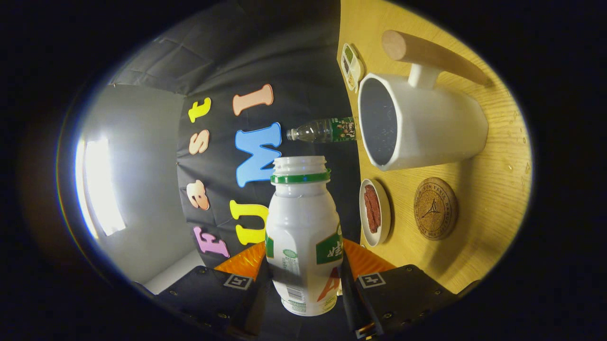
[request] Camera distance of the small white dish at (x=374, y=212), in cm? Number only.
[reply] 30.3
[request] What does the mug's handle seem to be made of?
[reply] Light wood
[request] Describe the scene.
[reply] A gripper is around a white bottle with a green ring at its neck, seen through a fisheye lens. A wooden surface holds a white mug, a round coaster and a small oval dish. Colourful letters are set against black cloth.
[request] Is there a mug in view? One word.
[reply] Yes
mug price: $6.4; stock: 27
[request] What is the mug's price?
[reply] $6.4
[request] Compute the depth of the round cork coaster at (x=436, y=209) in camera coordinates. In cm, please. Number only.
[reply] 11.6
